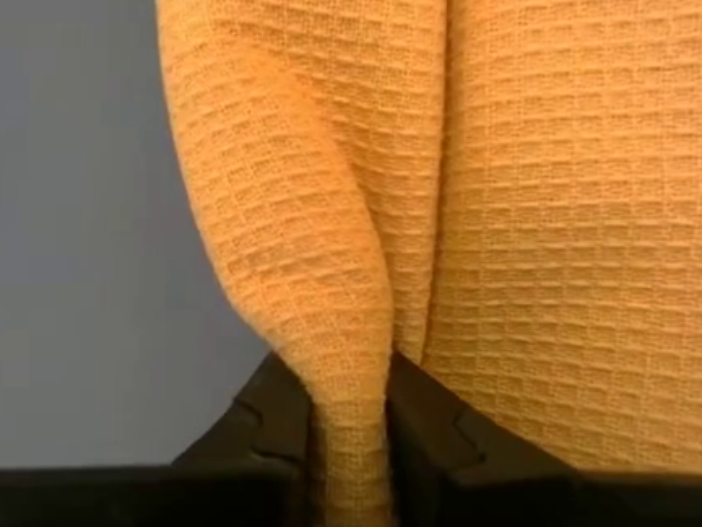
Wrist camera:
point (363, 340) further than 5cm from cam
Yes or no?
yes
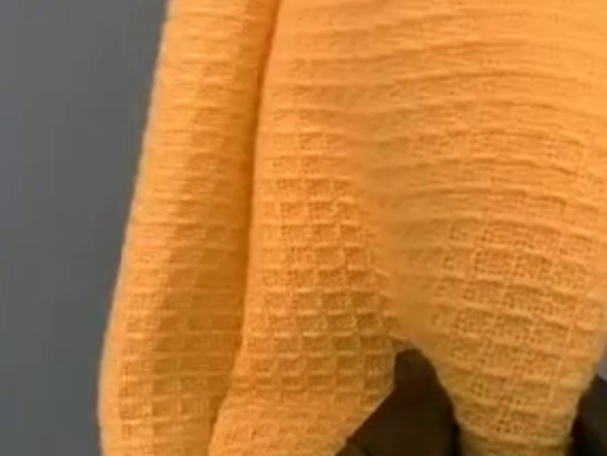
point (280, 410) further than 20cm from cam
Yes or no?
no
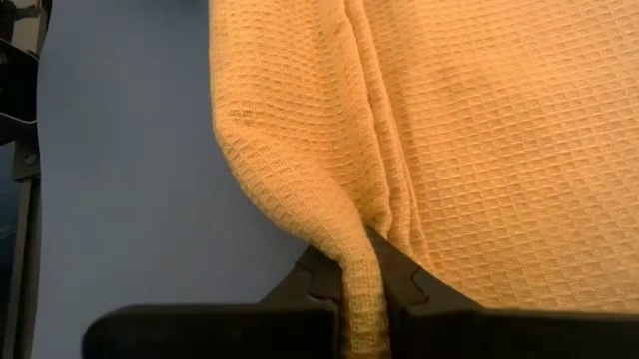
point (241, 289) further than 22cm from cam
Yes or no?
no
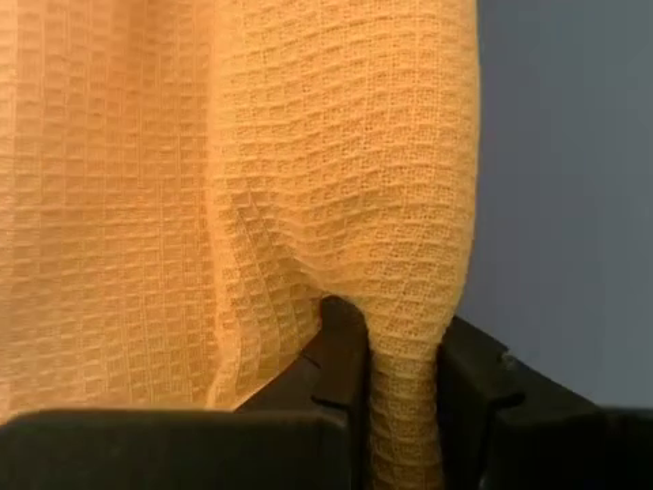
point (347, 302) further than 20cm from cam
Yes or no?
no
